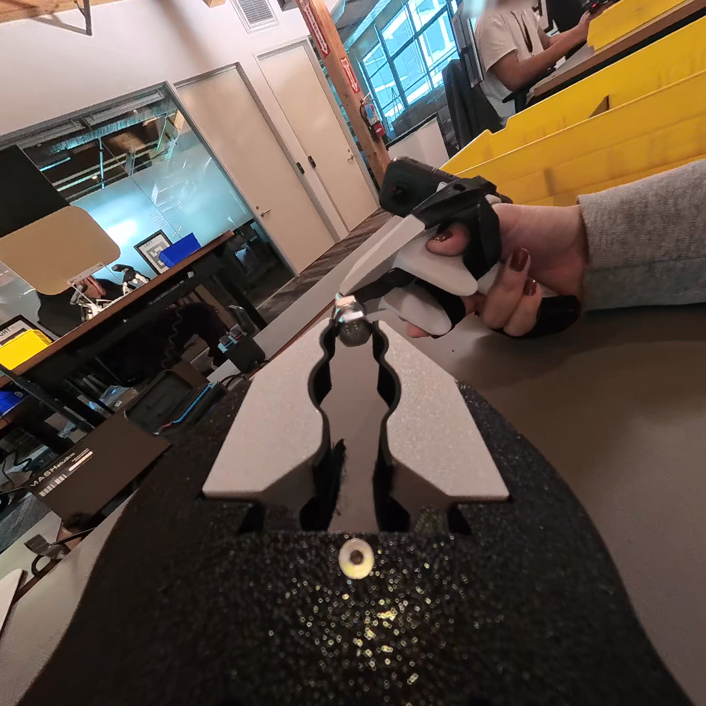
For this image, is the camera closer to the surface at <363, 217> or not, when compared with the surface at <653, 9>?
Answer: Nope
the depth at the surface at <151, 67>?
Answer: Approx. 10.0 feet
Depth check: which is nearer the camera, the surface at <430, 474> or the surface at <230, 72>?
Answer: The surface at <430, 474>
